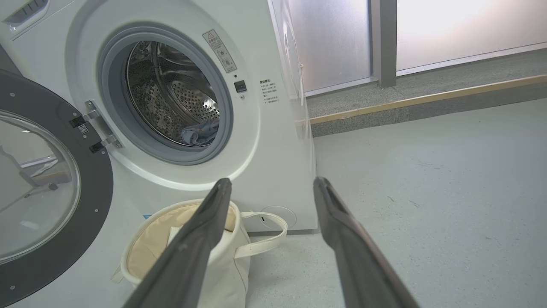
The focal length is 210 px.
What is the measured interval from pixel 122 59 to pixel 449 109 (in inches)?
52.30

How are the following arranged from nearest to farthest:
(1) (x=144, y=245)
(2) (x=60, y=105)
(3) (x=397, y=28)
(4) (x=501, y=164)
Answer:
(2) (x=60, y=105)
(1) (x=144, y=245)
(4) (x=501, y=164)
(3) (x=397, y=28)

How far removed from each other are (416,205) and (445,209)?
0.074 meters

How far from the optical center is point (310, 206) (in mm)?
585

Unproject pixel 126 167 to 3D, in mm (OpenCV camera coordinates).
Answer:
(-424, 39, 611)

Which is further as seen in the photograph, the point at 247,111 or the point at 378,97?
the point at 378,97

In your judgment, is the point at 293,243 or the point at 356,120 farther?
the point at 356,120

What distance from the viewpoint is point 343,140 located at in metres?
1.074

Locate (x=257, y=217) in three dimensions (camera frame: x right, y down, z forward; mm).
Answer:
(-41, 190, 628)

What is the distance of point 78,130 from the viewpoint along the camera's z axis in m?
0.490

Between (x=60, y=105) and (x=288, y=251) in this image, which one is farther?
(x=288, y=251)

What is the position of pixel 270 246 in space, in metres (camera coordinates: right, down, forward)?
(-0.003, 0.199, 0.454)

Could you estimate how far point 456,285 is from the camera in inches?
17.32

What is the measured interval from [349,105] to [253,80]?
0.844m

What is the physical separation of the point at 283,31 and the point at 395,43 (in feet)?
3.129

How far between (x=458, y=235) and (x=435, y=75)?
101.1cm

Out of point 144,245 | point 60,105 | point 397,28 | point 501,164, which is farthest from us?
point 397,28

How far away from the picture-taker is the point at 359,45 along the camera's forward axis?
1198 millimetres

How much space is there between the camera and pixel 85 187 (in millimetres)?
498

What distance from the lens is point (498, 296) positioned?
39.7 centimetres

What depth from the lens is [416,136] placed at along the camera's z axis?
0.942 m

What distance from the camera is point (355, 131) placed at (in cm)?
112.5

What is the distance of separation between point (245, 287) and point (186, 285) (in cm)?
53.2
